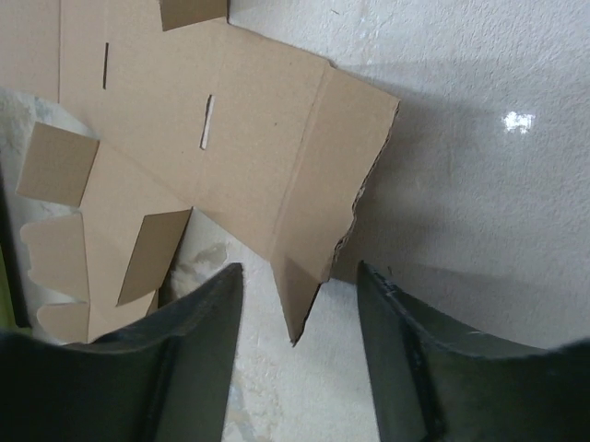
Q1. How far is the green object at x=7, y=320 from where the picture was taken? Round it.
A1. about 43 centimetres

